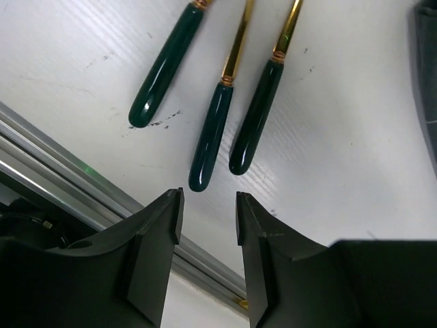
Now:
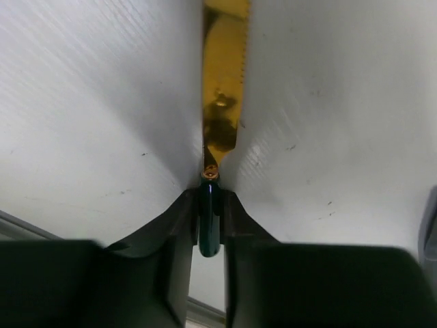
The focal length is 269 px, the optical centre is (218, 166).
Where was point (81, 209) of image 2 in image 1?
[70, 88]
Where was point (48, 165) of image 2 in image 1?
[37, 22]
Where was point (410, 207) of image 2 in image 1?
[391, 47]
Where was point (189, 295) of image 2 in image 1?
[189, 236]
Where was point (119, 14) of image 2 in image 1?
out of view
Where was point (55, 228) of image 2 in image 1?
[49, 124]
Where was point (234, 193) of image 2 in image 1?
on the gripper
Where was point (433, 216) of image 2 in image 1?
[419, 54]
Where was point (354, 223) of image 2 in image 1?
[338, 83]
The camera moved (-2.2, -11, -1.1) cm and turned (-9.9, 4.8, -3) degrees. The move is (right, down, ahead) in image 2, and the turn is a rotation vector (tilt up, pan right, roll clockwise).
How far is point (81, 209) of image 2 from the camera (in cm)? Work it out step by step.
Same point in image 1: (70, 88)
Lens distortion: small
Corrected for the turn = (70, 88) rotated by (9.9, -4.8, 3) degrees = (33, 19)
Disparity in y = 19 − 209 = -190 px
Pixels from centre = 19 − 166 = -147 px
Depth = (focal length × move down − pixels from centre × move ahead) / disparity = (269 × (-11) − (-147) × (-1.1)) / (-190) = (-2959 − 161.7) / (-190) = -3120.7 / (-190) = 16.4 cm
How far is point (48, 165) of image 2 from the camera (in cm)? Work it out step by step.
Same point in image 1: (37, 22)
Lens distortion: small
Corrected for the turn = (37, 22) rotated by (9.9, -4.8, 3) degrees = (-14, -70)
Disparity in y = -70 − 165 = -235 px
Pixels from centre = -70 − 166 = -236 px
Depth = (focal length × move down − pixels from centre × move ahead) / disparity = (269 × (-11) − (-236) × (-1.1)) / (-235) = (-2959 − 259.6) / (-235) = -3218.6 / (-235) = 13.7 cm
